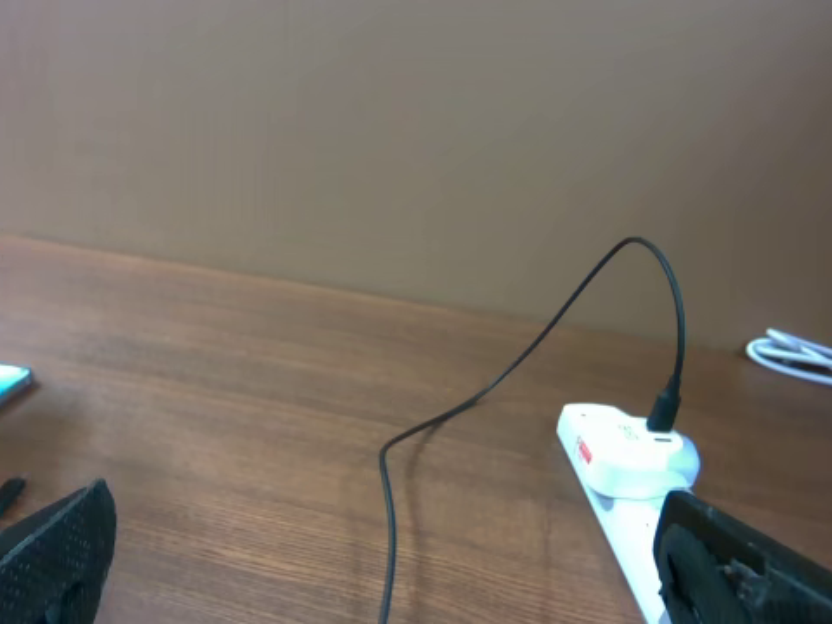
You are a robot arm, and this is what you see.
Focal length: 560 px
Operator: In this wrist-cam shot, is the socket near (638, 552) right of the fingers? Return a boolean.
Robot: true
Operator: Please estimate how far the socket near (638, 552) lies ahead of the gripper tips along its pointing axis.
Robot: Approx. 153mm.
